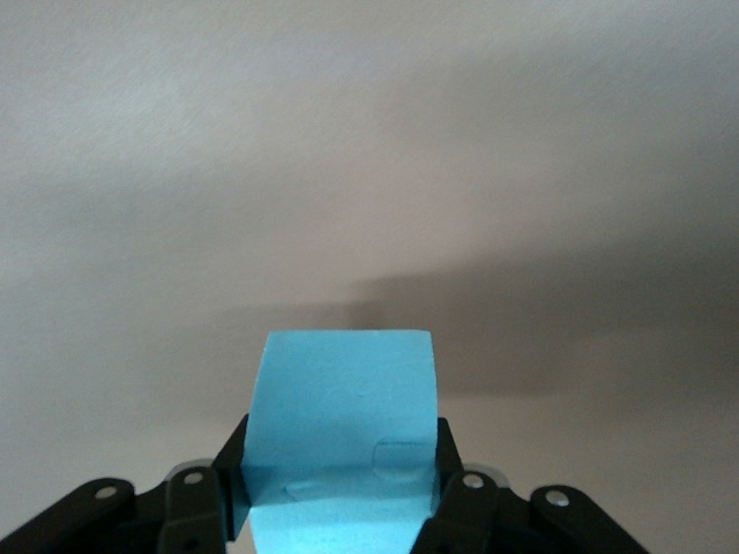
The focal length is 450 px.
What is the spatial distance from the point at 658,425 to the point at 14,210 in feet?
1.16

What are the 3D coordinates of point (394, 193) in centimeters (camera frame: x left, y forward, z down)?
(-1.0, 20.2, -4.0)

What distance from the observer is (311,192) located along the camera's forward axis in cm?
20.5

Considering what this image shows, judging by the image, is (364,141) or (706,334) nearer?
(364,141)

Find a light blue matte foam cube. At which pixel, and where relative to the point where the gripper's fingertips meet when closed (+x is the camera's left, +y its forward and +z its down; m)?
(343, 433), offset (-0.002, -0.036, -0.019)

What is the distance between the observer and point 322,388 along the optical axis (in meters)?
0.14

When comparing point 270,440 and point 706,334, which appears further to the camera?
point 706,334

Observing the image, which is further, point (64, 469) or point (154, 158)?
point (64, 469)

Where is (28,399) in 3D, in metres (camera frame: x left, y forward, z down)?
(0.205, 0.264, 0.070)

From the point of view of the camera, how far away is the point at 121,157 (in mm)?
203

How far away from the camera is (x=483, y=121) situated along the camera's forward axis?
7.41 inches

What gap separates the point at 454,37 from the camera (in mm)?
176

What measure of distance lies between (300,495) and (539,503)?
0.06 meters

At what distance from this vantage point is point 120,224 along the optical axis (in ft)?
0.71

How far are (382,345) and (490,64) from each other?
0.12m

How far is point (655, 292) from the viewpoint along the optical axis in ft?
0.70

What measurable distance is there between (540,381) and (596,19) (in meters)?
0.17

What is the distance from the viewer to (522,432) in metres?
0.25
